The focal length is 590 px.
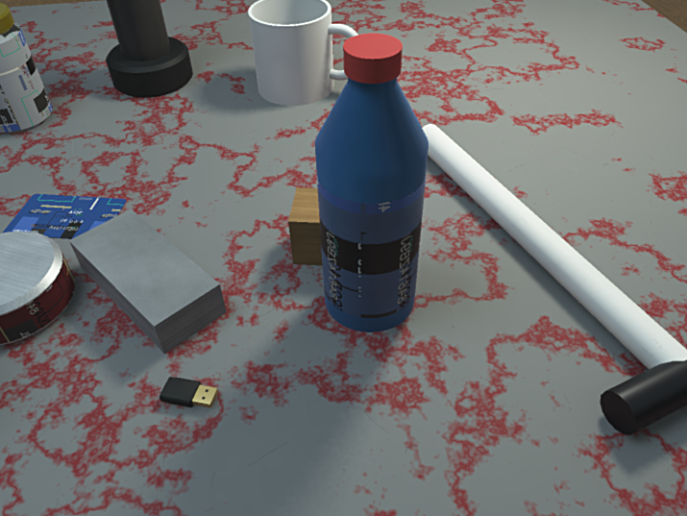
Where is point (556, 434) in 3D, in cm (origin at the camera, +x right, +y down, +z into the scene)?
(12.5, 10.4, 34.6)

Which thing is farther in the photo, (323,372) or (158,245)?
(158,245)

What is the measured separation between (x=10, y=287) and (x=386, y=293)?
0.817 ft

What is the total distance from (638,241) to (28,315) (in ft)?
1.479

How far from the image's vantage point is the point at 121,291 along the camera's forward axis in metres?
0.398

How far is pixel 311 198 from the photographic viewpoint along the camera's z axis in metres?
0.443

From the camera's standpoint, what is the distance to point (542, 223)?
0.445 meters

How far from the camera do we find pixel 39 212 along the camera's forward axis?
505 millimetres

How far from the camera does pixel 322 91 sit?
2.072 feet

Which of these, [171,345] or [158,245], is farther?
[158,245]

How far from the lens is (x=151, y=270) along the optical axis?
1.351 feet

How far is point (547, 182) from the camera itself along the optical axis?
52.3 centimetres

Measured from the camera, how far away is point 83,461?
1.121 feet

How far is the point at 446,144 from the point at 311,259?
0.171m

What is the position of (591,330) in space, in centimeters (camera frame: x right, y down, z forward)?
(16.9, 4.9, 40.2)

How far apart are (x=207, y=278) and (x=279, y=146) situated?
20.9 cm

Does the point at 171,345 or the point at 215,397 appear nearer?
the point at 215,397
